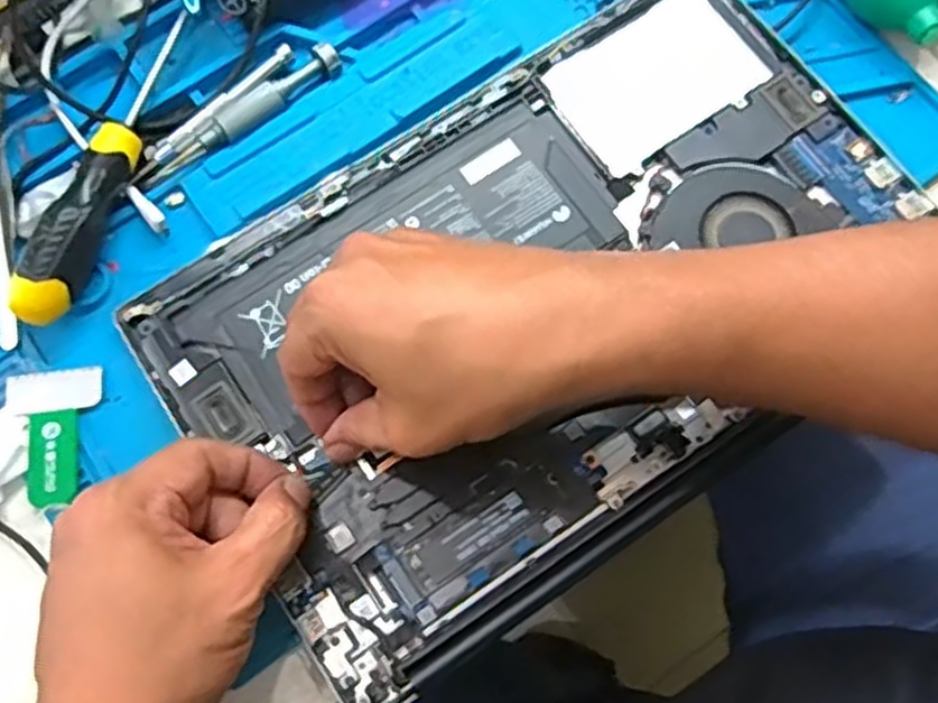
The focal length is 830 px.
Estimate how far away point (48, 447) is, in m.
0.39
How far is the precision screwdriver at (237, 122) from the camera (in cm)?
42.6
